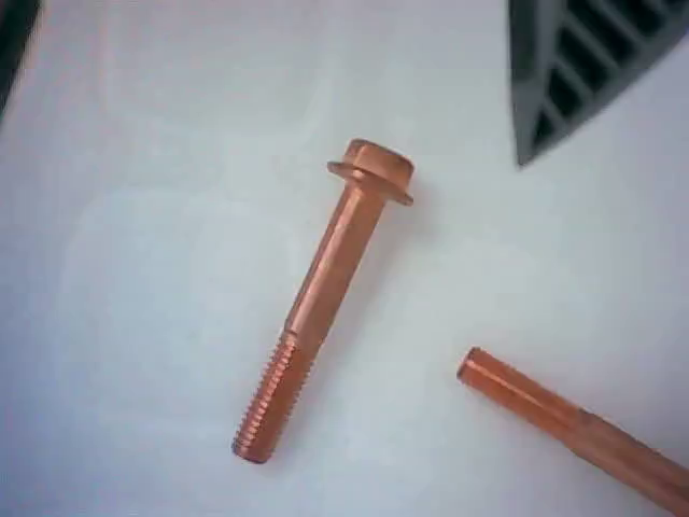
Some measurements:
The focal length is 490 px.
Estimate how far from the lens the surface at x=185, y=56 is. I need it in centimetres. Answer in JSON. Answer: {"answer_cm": 17.4}
